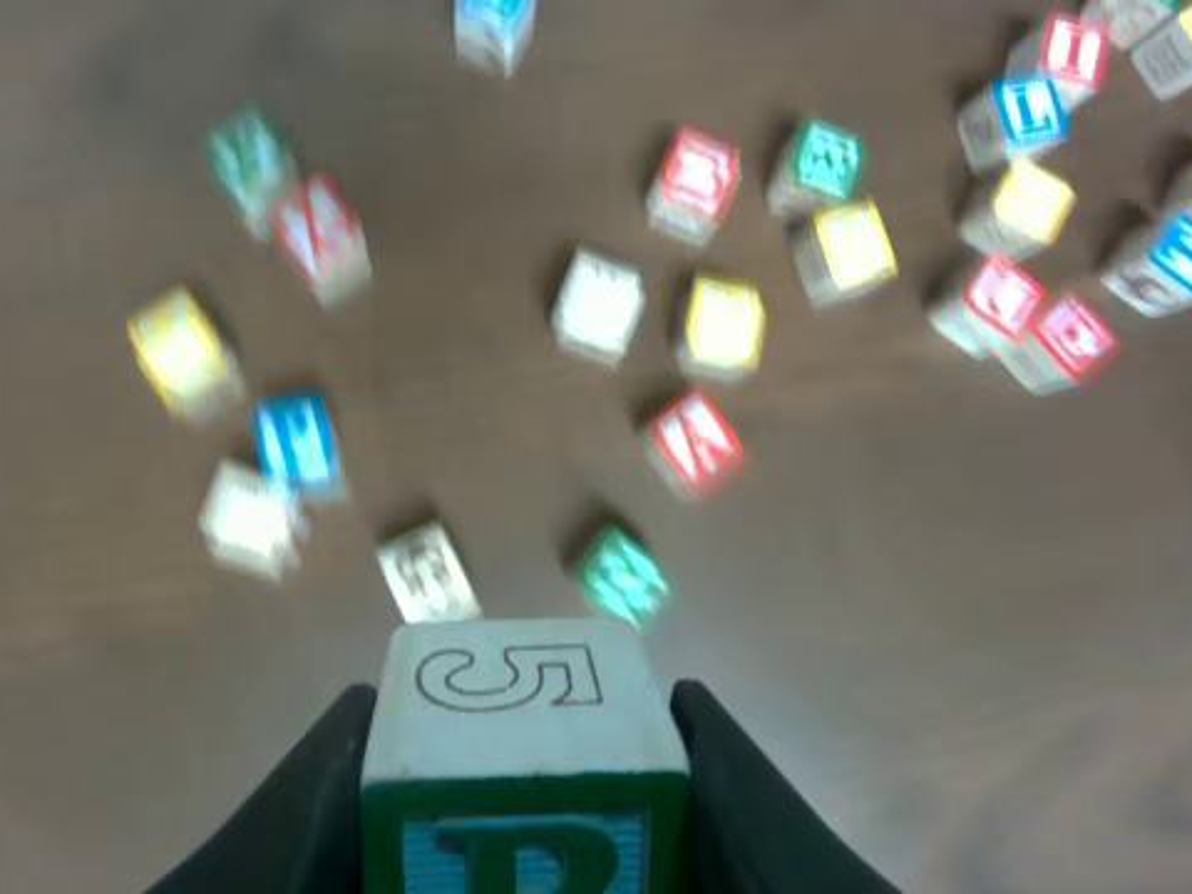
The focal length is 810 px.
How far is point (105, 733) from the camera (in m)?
0.35
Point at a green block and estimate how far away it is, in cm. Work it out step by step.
Location: (622, 582)
Opposite edges: (597, 606), (650, 553)
Size in the image = sqrt((650 - 597)**2 + (606 - 553)**2) = 75 px
Physical size ~ 3.1 cm
Distance = focal length * physical size / size in the image = 810 * 3.1 / 75 = 33.5 cm
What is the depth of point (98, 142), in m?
0.38
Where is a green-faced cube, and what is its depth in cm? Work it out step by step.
Location: (252, 162)
Opposite edges: (226, 122), (276, 201)
Size in the image = sqrt((276 - 226)**2 + (201 - 122)**2) = 93 px
Physical size ~ 4.3 cm
Distance = focal length * physical size / size in the image = 810 * 4.3 / 93 = 37.5 cm
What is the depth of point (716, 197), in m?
0.36
